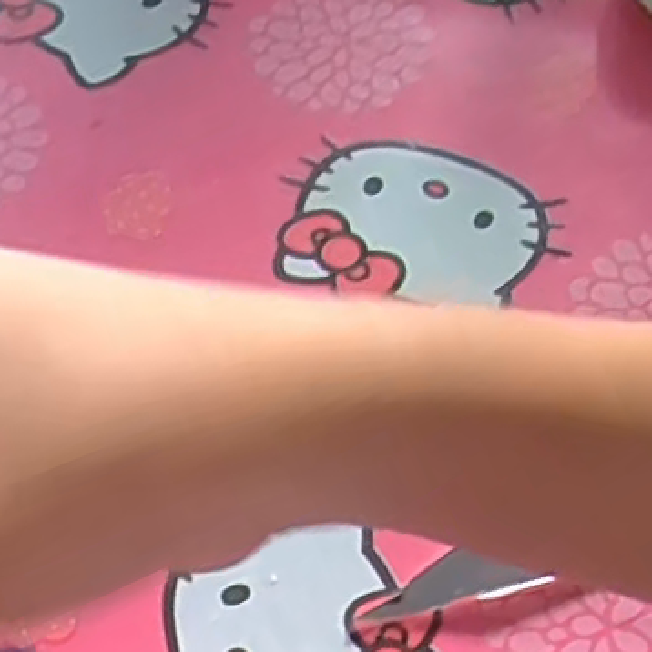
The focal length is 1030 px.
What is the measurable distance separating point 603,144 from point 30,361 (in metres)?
0.288

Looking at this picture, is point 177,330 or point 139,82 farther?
point 139,82

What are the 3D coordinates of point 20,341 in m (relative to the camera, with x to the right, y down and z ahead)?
(-0.040, 0.002, 0.139)

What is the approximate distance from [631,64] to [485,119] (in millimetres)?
62

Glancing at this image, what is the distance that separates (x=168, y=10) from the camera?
1.347ft

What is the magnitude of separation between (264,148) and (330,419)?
236mm

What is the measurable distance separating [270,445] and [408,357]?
27 millimetres

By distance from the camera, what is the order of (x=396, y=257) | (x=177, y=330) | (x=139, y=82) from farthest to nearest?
(x=139, y=82) → (x=396, y=257) → (x=177, y=330)

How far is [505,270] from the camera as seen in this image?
0.354 metres

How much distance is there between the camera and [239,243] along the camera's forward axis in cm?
35.8

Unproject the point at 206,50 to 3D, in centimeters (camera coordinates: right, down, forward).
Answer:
(-4.4, -10.2, 40.1)

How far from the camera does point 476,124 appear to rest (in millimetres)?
384

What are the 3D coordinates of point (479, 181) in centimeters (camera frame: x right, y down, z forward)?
(5.5, -5.0, 37.0)

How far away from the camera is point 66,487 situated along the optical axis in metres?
0.131

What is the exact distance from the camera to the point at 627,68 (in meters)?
0.395

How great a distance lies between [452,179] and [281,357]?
0.761 feet

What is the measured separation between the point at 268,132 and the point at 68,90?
0.246 feet

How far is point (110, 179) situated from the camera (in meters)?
0.371

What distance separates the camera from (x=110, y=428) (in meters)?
0.136

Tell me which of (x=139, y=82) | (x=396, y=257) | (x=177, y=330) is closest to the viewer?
(x=177, y=330)

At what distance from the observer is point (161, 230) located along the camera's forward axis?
360 mm

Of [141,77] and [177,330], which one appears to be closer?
[177,330]
